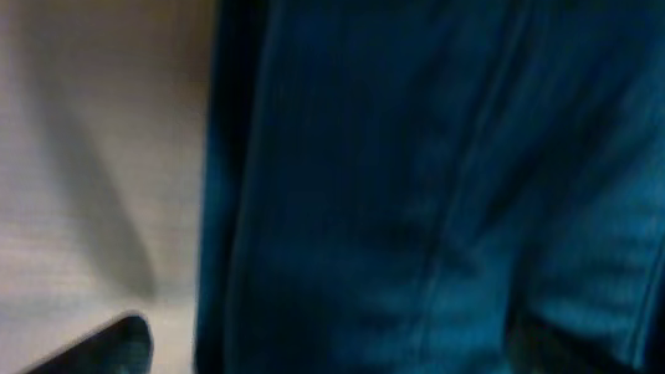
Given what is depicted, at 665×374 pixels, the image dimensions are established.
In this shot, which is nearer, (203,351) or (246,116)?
(246,116)

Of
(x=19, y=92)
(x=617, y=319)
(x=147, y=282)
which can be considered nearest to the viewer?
(x=19, y=92)

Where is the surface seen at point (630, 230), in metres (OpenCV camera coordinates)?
(0.083, 0.012, 0.112)

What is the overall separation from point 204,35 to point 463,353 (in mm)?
108

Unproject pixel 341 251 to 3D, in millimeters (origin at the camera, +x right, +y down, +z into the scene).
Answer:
(2, 16, 101)

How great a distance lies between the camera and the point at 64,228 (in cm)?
9.2

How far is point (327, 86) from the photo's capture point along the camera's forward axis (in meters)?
0.083

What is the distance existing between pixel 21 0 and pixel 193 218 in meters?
0.051

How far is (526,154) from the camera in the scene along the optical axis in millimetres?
99

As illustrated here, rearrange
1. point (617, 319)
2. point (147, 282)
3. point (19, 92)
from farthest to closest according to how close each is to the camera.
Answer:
point (617, 319)
point (147, 282)
point (19, 92)

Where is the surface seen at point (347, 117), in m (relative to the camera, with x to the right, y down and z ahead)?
(0.003, -0.015, 0.087)

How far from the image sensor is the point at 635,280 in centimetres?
11.9

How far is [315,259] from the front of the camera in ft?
0.329

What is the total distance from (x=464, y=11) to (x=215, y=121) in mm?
55

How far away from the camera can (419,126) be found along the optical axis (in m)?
0.090

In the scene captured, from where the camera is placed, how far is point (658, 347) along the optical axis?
0.129m

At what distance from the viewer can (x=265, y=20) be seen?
0.075 m

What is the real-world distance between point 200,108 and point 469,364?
0.104 meters

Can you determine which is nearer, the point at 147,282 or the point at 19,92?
the point at 19,92

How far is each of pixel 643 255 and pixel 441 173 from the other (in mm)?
71

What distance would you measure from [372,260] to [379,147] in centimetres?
3.0

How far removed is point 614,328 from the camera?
0.124 meters

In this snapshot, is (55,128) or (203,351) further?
(203,351)
